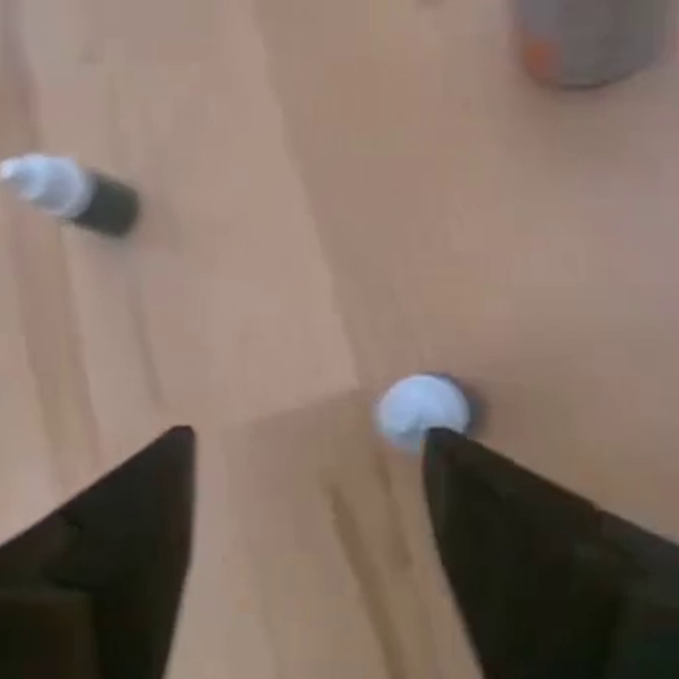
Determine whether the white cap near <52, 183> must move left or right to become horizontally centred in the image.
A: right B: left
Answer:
A: right
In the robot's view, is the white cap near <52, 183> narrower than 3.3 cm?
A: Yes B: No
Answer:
A: Yes
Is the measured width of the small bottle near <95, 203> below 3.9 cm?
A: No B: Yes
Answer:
B: Yes
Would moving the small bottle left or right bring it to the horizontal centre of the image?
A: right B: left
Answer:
A: right
